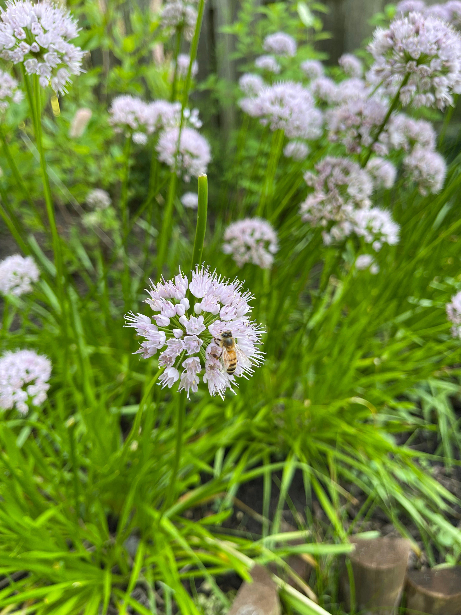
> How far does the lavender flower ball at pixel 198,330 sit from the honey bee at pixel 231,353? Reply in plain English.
The segment joining the honey bee at pixel 231,353 and the lavender flower ball at pixel 198,330 has a length of 0.017 m.
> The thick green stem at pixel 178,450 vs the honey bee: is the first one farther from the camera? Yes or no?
Yes.
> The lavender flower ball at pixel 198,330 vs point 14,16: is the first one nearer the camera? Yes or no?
Yes.
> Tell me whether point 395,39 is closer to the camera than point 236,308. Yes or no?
No.
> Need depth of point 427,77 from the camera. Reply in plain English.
The photo places point 427,77 at a depth of 0.228 m.
